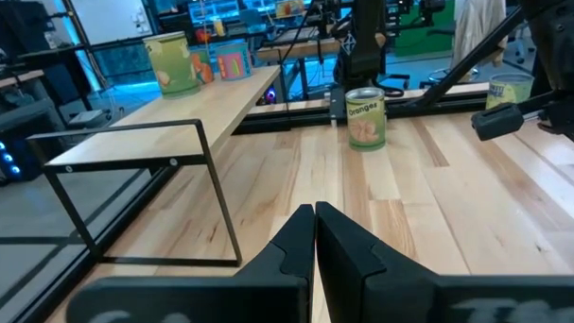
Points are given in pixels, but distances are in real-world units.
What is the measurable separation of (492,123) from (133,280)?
0.297 meters

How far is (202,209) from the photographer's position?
47.3 cm

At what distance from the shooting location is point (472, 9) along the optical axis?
248.4 centimetres

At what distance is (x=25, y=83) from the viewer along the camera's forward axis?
114.33 inches

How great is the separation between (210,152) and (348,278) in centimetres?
25.4

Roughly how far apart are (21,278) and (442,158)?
2.132 m

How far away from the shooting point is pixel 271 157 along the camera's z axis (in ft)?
1.942

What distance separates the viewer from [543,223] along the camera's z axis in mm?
347

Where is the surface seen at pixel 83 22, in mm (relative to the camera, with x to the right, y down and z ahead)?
(-2468, -1691, 3654)

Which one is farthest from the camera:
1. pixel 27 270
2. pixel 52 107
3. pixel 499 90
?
pixel 52 107

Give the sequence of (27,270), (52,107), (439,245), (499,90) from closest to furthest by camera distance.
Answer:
(439,245) → (499,90) → (27,270) → (52,107)

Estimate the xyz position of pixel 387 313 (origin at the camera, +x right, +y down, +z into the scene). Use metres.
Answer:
(0.016, 0.024, 0.048)

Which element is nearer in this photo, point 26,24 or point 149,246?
point 149,246

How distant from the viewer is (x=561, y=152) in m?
0.465

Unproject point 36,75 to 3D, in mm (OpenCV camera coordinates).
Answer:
(-2386, -823, 2860)

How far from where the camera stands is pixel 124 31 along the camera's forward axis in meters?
3.693

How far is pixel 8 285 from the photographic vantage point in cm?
159.1

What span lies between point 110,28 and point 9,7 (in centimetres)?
90.7

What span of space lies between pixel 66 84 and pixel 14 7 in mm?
833

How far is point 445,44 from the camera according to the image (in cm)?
348.6

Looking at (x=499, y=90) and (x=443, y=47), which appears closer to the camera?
(x=499, y=90)

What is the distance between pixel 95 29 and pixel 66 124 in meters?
1.240

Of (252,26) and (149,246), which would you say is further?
(252,26)
